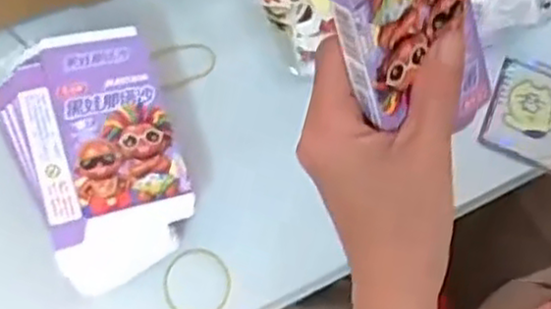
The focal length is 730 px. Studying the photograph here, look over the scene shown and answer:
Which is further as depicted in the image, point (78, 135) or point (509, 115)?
point (509, 115)

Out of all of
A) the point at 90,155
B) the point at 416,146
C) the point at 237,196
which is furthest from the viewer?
the point at 237,196

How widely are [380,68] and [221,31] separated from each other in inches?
9.43

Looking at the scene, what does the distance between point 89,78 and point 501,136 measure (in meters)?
0.286

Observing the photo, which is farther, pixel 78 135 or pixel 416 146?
pixel 78 135

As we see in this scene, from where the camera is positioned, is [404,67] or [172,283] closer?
[404,67]

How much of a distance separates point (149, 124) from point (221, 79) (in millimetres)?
80

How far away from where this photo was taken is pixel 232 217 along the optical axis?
1.653 feet

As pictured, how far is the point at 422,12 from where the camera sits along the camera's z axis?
1.025 ft

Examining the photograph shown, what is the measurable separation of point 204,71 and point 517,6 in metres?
0.233

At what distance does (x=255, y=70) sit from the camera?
1.696 ft

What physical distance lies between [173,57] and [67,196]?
0.463ft

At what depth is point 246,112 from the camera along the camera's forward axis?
0.508 m

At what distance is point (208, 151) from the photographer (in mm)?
504

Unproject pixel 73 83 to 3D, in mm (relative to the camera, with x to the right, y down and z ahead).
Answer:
(-124, -43, 450)

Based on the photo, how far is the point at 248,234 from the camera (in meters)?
0.505

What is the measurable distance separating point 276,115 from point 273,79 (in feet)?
0.086

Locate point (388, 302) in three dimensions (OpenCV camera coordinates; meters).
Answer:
(0.048, 0.063, 0.311)

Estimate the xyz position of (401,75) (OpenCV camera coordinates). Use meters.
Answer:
(0.055, -0.035, 0.317)

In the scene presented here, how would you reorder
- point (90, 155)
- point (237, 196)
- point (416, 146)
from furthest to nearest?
point (237, 196) > point (90, 155) > point (416, 146)

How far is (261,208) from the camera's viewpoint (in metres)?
0.507

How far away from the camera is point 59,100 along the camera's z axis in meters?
0.443

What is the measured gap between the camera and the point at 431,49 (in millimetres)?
319
